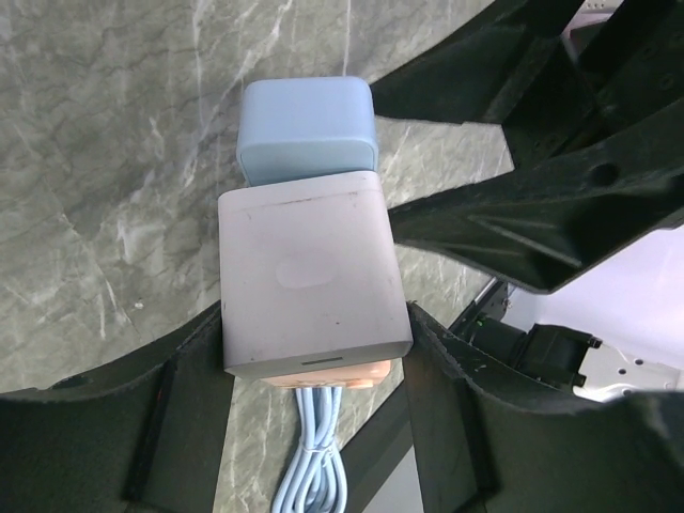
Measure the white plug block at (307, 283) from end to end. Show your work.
Physical size: about 5.7 cm
Endpoints: (292, 182), (321, 370)
Size in the image = sqrt((321 - 292)^2 + (370 - 182)^2) = 190 px
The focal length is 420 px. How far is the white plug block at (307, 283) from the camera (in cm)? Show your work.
Distance = focal length * physical size / size in the image = 420 * 5.7 / 190 = 12.6 cm
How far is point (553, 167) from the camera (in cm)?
13.1
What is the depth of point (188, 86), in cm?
20.4
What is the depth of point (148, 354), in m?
0.093
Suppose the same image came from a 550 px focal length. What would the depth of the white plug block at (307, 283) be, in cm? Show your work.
Distance = focal length * physical size / size in the image = 550 * 5.7 / 190 = 16.5 cm
